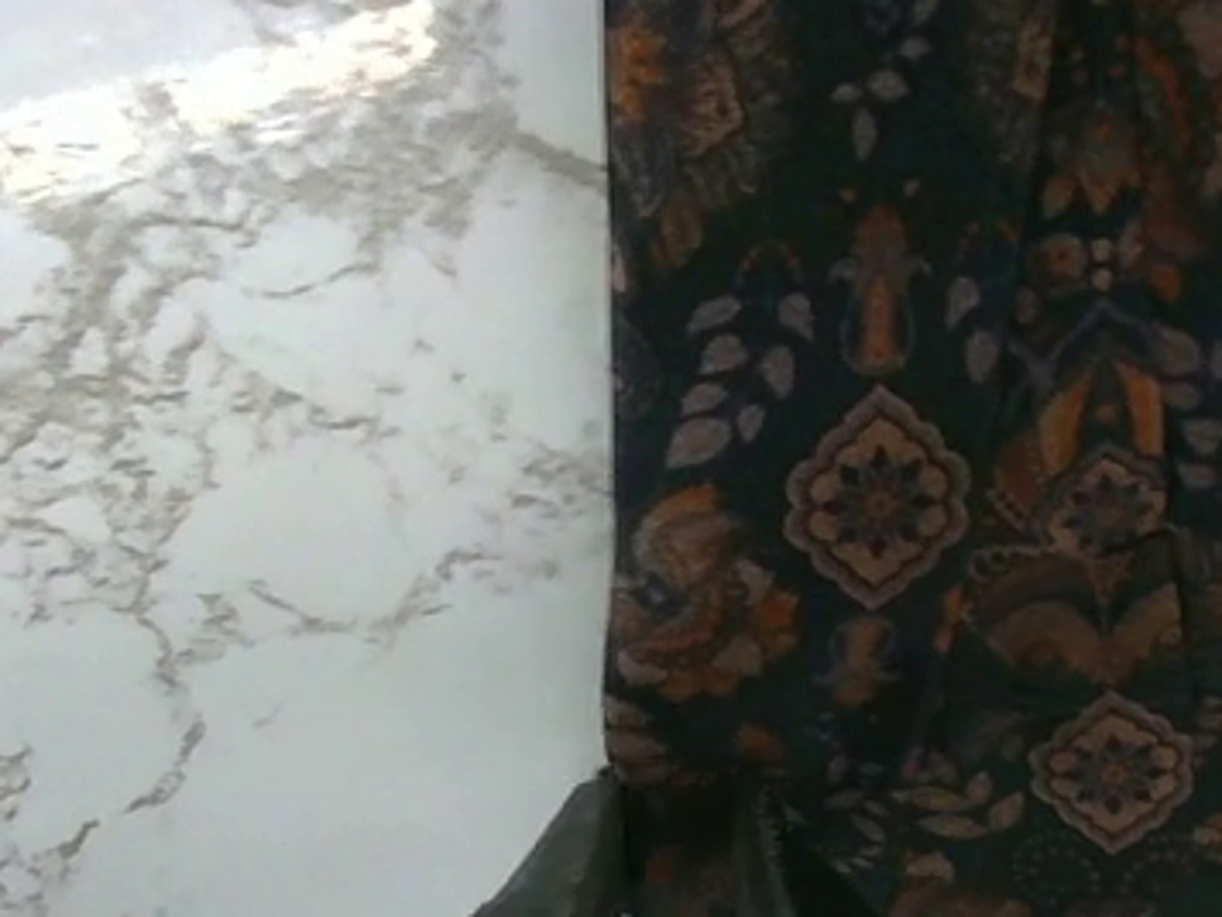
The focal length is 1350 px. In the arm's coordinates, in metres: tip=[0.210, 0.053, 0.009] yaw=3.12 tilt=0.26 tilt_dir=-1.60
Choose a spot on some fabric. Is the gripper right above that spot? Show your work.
Fabric: pixel (1093, 170)
Where the gripper would land: (676, 815)
Offset right in the picture: about 0.034 m
Offset up in the picture: about 0.072 m
Picture right, in the arm's axes = (cos(yaw), sin(yaw)) = (cos(3.12), sin(3.12)) = (-1.000, 0.022)
Picture up, in the arm's axes = (-sin(yaw), cos(yaw)) = (-0.022, -1.000)
Move = offset right * picture right + offset up * picture up = 0.034 * (-1.000, 0.022) + 0.072 * (-0.022, -1.000) = (-0.036, -0.071) m
Target = tip + move = (0.210, 0.053) + (-0.036, -0.071) = (0.174, -0.018) m
Length of the move = sqrt((-0.036)^2 + (-0.071)^2) = 0.080 m
Lined up (within 0.02 m)? 0.080 >= 0.02, so no
